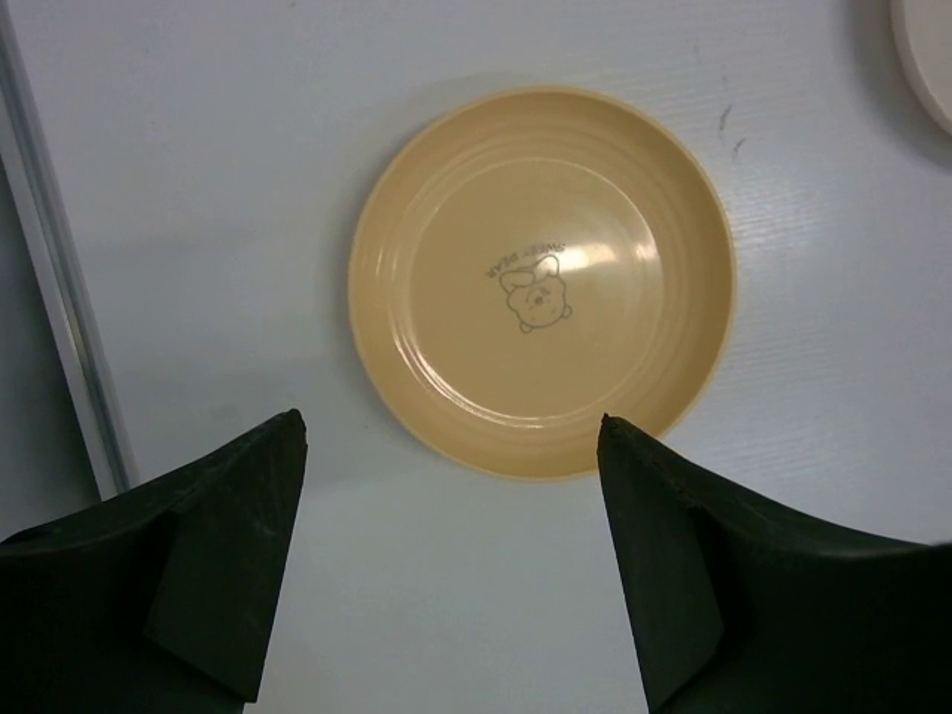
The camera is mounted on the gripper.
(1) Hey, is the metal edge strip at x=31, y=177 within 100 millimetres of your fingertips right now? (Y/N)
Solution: N
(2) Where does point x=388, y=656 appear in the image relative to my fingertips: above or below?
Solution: below
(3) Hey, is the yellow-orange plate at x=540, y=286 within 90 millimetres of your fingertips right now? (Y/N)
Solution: N
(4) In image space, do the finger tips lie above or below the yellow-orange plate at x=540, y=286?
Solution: below
